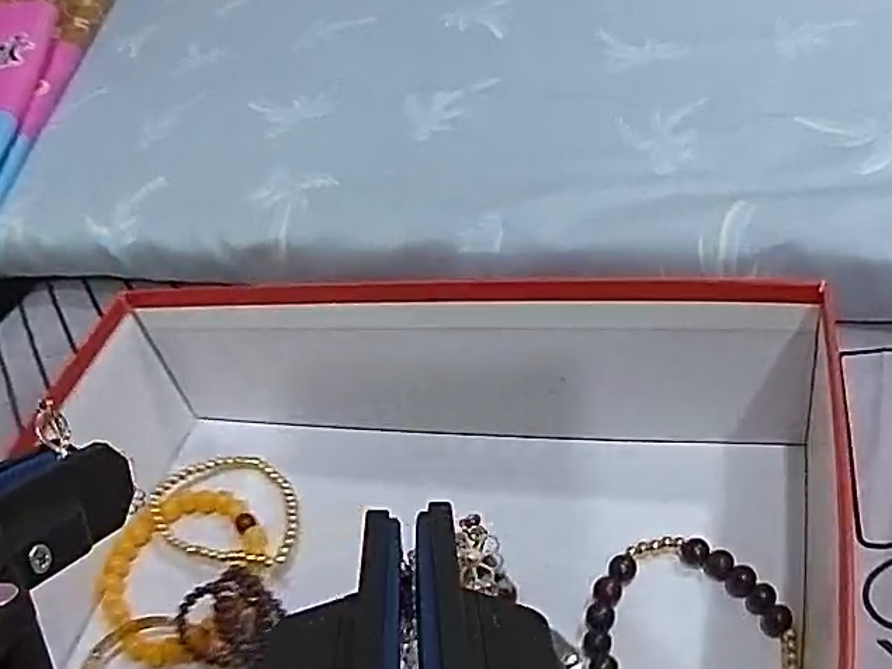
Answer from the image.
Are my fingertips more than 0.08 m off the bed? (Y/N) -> Y.
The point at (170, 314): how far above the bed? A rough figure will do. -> Its height is 0.05 m.
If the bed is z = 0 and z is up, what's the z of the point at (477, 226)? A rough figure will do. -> Its height is 0.03 m.
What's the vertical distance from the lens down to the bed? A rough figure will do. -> It's 0.22 m up.
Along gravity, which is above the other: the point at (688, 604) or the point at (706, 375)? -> It's the point at (706, 375).
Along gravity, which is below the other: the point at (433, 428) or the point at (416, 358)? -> The point at (433, 428) is lower.
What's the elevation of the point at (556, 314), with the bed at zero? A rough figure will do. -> Its height is 0.05 m.
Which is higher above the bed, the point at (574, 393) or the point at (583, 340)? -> The point at (583, 340) is higher.
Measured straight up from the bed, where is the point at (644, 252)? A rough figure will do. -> Its height is 0.03 m.
